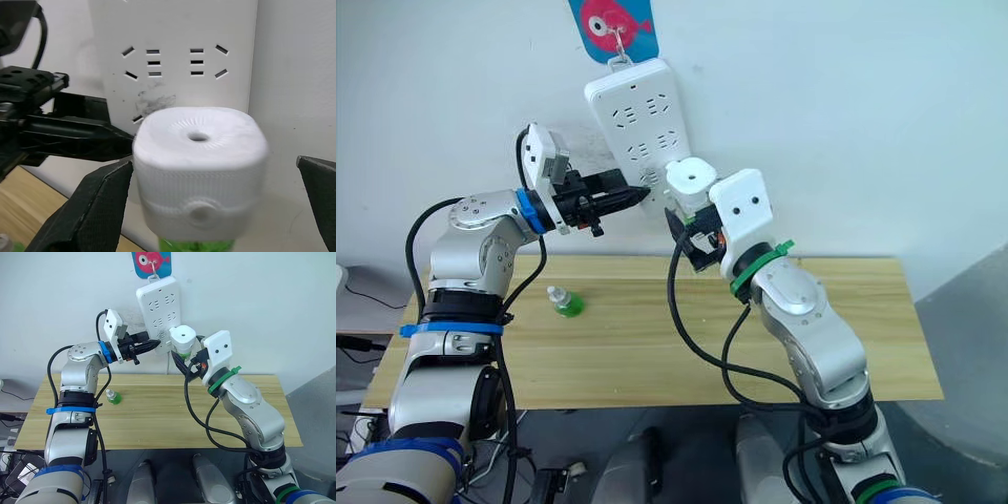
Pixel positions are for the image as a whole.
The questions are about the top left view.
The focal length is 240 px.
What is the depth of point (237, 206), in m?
0.09
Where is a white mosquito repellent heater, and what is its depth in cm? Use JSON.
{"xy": [200, 153], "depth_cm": 8.9}
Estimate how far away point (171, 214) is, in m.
0.09
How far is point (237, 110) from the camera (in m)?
0.14
